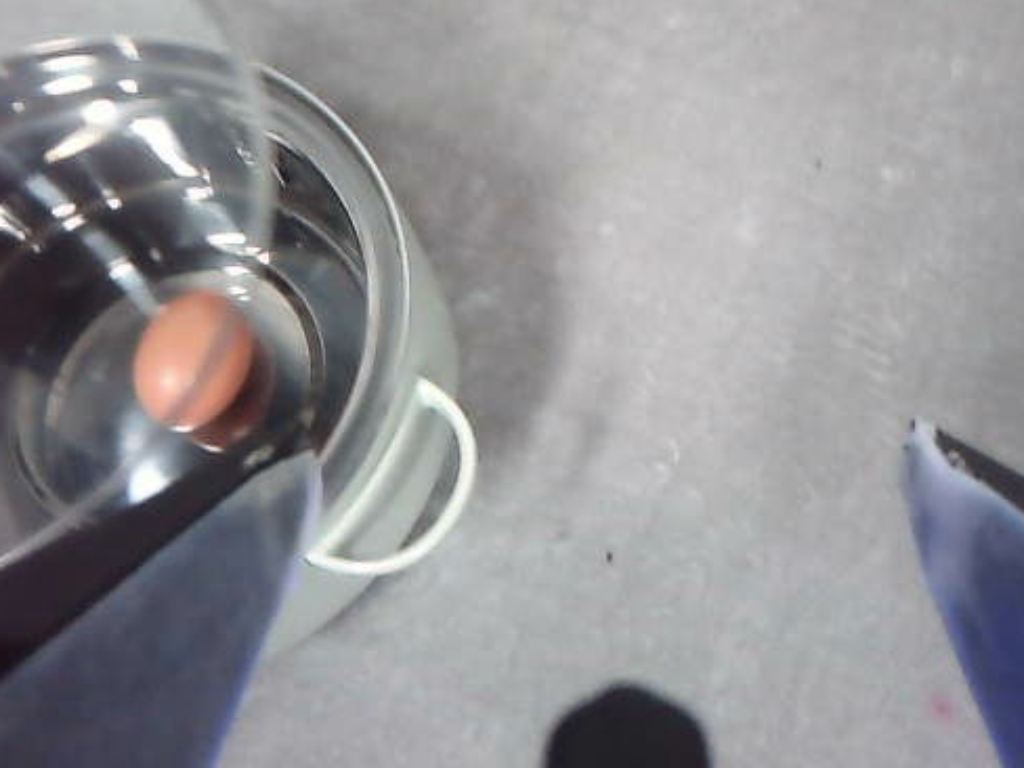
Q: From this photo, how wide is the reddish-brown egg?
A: 4.2 centimeters
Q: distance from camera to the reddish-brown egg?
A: 38.5 centimeters
